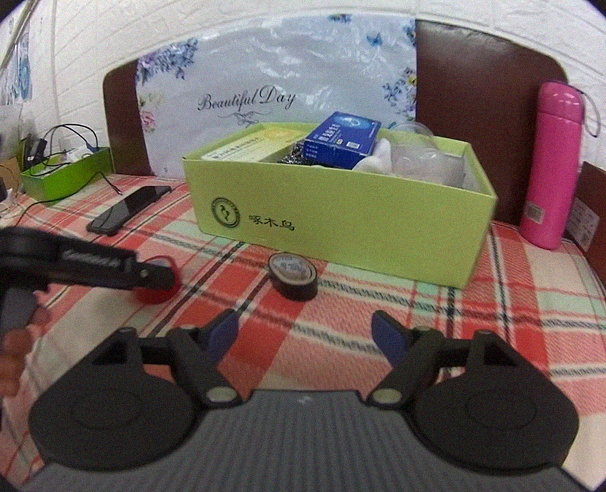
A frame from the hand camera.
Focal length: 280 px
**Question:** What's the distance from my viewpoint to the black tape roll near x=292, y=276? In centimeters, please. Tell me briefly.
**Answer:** The camera is 21.2cm from the black tape roll near x=292, y=276.

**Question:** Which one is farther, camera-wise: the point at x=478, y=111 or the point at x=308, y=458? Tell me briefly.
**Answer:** The point at x=478, y=111 is further.

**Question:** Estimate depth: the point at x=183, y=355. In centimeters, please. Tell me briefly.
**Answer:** 7.2cm, roughly.

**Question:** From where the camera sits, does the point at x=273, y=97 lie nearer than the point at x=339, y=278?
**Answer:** No.

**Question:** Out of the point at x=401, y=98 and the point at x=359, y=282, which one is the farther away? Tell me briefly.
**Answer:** Looks like the point at x=401, y=98.

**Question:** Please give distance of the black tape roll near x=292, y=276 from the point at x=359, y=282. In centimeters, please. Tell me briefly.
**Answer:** I get 5.8cm.

